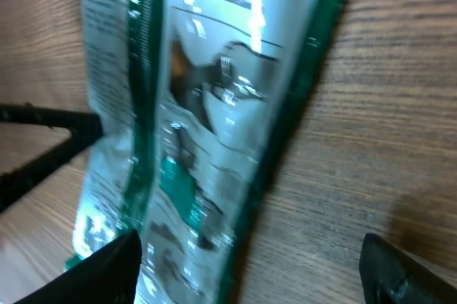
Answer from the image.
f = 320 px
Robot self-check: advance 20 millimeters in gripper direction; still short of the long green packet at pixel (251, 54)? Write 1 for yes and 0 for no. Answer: 1
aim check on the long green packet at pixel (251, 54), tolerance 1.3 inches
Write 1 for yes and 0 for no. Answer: 0
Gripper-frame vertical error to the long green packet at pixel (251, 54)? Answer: up: 50 millimeters
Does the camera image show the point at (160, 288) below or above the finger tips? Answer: below
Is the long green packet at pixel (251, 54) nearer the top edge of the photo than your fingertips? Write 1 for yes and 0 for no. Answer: 1
